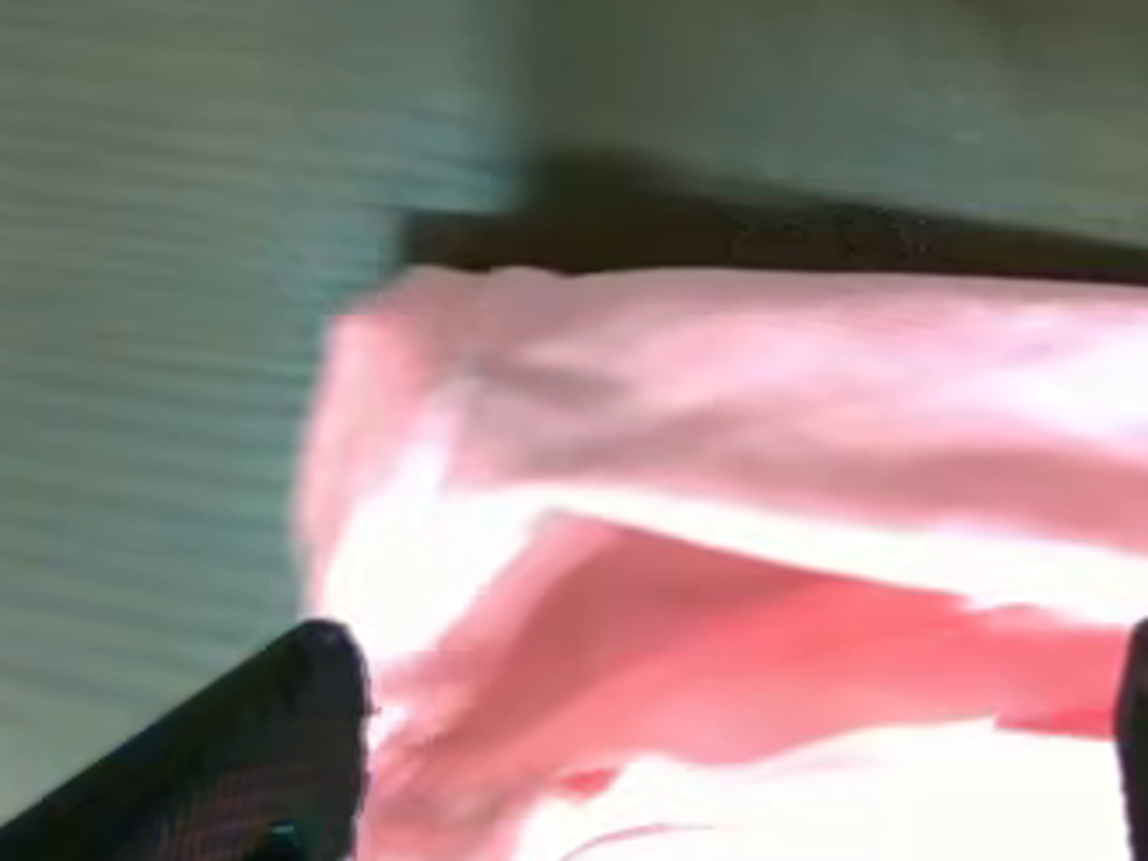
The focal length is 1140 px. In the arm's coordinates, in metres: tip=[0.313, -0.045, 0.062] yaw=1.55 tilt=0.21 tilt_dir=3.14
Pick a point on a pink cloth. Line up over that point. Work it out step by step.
Pink cloth: pixel (750, 530)
Spot straight below the gripper: (716, 425)
Gap right in the image ≈ 0.004 m
Gap up in the image ≈ -0.014 m
Image right, in the arm's axes = (cos(yaw), sin(yaw)) = (cos(1.55), sin(1.55)) = (0.021, 1.000)
Image up, in the arm's axes = (-sin(yaw), cos(yaw)) = (-1.000, 0.021)
Move = gap right × image right + gap up × image up = 0.004 × (0.021, 1.000) + (-0.014) × (-1.000, 0.021) = (0.014, 0.004) m
Goal = tip + move = (0.313, -0.045) + (0.014, 0.004) = (0.327, -0.041) m
Length of the move = √(0.014² + 0.004²) = 0.015 m
Already lined up (within 0.02 m)? 0.015 < 0.02, so yes
